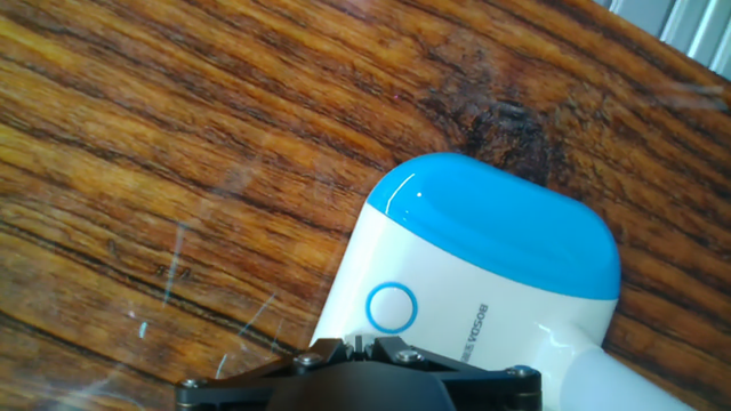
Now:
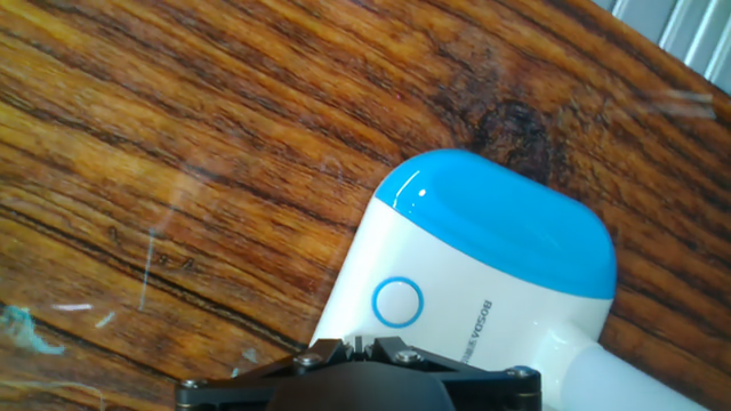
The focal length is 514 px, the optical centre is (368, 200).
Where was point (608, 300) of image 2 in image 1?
[612, 301]
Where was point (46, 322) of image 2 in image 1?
[51, 333]
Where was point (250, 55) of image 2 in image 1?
[239, 67]
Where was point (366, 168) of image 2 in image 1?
[358, 174]
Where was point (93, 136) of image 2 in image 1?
[88, 152]
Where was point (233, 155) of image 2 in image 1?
[225, 166]
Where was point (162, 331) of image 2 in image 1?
[163, 340]
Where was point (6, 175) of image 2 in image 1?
[7, 193]
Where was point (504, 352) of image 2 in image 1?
[503, 354]
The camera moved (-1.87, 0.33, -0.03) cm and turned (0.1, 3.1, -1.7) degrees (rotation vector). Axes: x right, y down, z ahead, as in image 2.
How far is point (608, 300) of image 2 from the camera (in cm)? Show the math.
Same point in image 1: (612, 301)
Lens distortion: small
Corrected for the turn = (612, 301) rotated by (-0.1, -3.1, 1.7) degrees = (576, 306)
Parallax in x = 576 - 608 = -32 px
Pixels from centre = 576 - 368 = 208 px
Depth = (focal length * move right - pixels from centre * move ahead) / parallax = (514 * (-1.87) - 208 * (-0.03)) / (-32) = (-961.18 - (-6.24)) / (-32) = -954.94 / (-32) = 29.8 cm
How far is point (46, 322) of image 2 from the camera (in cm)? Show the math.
Same point in image 1: (51, 333)
Lens distortion: small
Corrected for the turn = (51, 333) rotated by (-0.1, -3.1, 1.7) degrees = (7, 329)
Parallax in x = 7 - 46 = -39 px
Pixels from centre = 7 - 368 = -361 px
Depth = (focal length * move right - pixels from centre * move ahead) / parallax = (514 * (-1.87) - (-361) * (-0.03)) / (-39) = (-961.18 - 10.83) / (-39) = -972.01 / (-39) = 24.9 cm
